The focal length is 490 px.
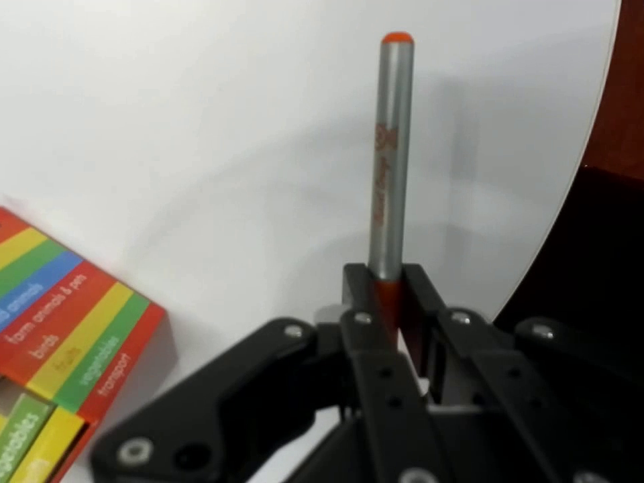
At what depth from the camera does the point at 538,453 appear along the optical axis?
0.253 ft

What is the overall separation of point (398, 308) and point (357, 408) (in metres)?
0.077

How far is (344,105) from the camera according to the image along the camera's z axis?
0.239m

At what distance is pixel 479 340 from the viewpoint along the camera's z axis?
0.394 ft

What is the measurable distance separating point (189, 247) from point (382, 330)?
16.1 cm

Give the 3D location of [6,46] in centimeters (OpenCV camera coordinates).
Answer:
(-14.8, -9.2, 22.4)

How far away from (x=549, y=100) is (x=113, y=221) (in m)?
0.226

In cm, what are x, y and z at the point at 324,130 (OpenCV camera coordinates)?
(0.1, -5.4, 24.2)

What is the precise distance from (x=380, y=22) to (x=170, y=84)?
0.334 ft

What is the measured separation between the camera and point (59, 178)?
24.5 cm

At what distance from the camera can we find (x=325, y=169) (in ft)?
0.815

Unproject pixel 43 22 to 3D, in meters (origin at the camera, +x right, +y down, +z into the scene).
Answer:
(-0.128, -0.101, 0.221)

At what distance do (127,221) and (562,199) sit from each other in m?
0.226

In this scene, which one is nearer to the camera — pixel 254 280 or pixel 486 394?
pixel 486 394

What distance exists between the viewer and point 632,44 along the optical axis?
95.0 centimetres

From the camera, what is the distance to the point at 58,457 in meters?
0.192

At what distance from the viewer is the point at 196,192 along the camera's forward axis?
24.9 cm

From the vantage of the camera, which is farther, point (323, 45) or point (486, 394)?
point (323, 45)

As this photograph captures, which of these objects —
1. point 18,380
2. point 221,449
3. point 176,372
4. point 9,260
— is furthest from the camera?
point 176,372

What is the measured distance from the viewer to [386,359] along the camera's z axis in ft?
0.341

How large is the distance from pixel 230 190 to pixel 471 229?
0.128 m

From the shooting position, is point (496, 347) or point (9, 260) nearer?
point (496, 347)

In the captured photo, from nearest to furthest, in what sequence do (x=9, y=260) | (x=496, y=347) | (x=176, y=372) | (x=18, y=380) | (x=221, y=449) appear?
(x=221, y=449) → (x=496, y=347) → (x=18, y=380) → (x=9, y=260) → (x=176, y=372)
